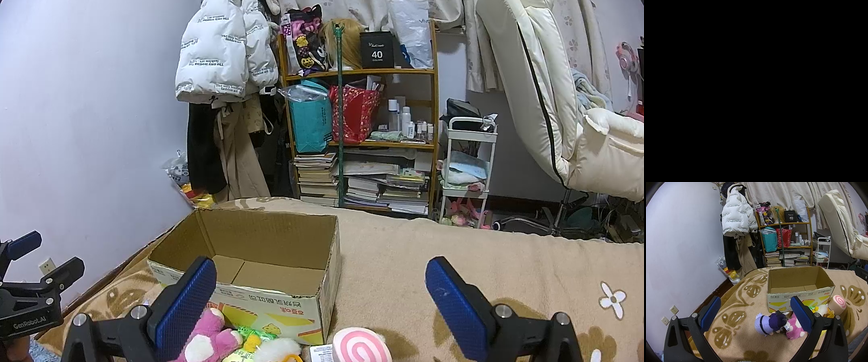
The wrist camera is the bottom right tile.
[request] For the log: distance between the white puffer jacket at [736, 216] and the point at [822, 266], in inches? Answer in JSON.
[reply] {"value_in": 55.5}
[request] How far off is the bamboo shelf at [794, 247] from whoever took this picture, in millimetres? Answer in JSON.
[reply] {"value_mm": 997}
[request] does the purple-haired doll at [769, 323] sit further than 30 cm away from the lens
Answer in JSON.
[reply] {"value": false}
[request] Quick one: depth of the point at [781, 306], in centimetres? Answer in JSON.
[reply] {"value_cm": 26.6}
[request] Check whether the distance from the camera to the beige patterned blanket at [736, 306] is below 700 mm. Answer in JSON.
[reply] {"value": true}
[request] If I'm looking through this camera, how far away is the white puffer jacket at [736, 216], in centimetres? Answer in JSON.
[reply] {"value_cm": 70.0}
